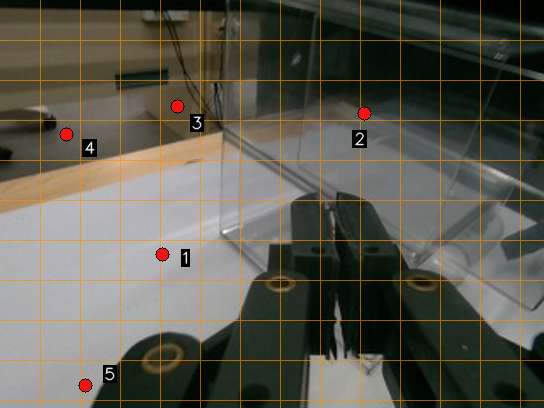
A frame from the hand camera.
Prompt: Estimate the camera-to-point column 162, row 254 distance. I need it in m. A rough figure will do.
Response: 0.34

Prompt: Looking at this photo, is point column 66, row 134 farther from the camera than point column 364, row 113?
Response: Yes

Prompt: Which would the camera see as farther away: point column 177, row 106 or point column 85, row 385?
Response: point column 177, row 106

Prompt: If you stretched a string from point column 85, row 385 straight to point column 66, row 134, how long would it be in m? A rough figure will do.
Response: 1.89

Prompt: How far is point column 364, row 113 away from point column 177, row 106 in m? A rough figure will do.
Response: 1.76

